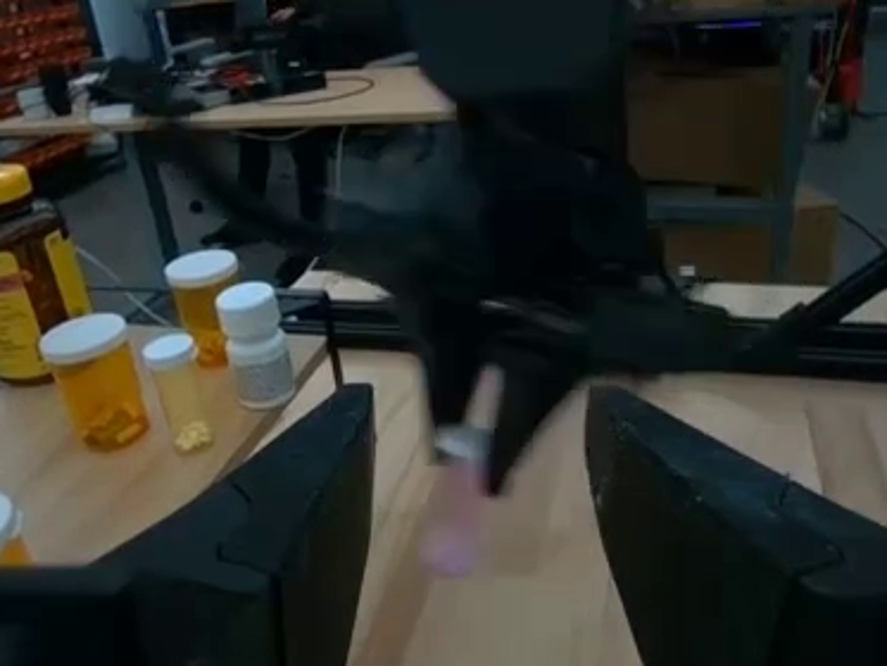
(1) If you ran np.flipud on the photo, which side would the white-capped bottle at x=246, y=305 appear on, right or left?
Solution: left
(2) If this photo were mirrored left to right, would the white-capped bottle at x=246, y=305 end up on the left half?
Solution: no
